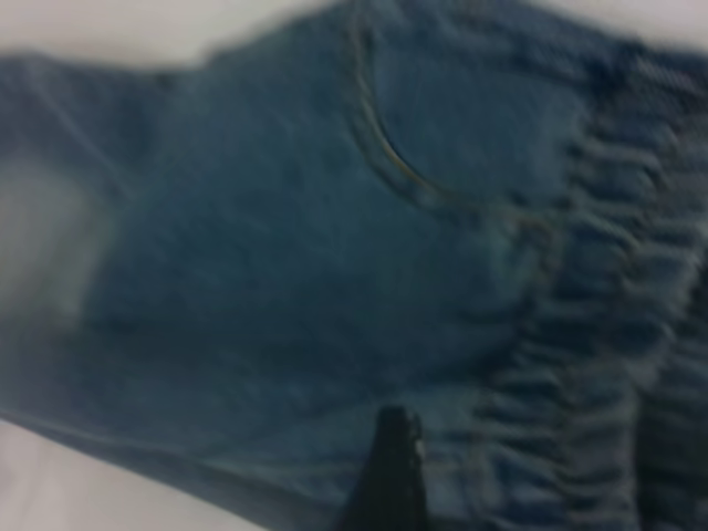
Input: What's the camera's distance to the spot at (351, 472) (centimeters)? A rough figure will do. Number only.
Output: 28
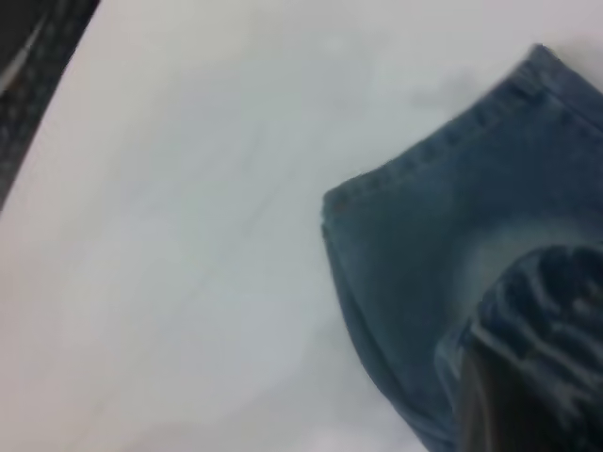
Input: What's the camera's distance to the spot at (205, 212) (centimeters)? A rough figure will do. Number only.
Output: 50
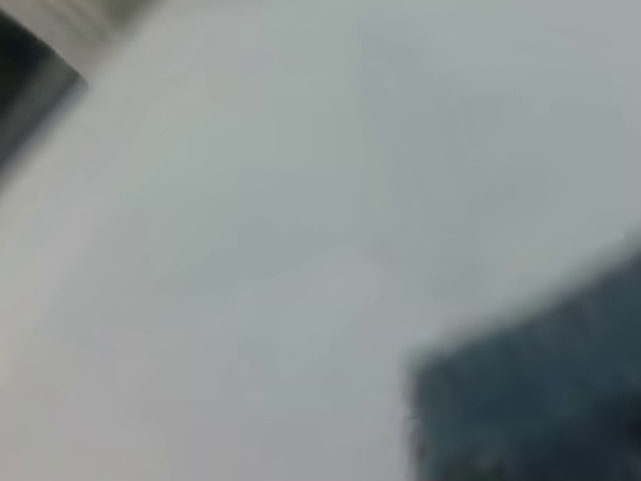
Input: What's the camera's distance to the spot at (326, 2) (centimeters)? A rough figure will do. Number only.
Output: 66
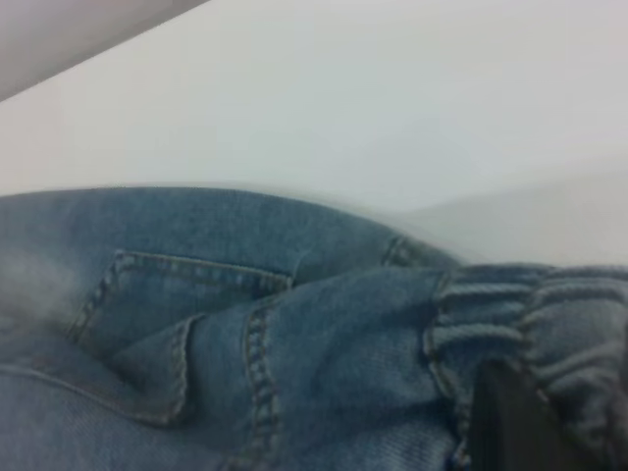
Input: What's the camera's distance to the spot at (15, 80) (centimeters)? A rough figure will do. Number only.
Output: 48
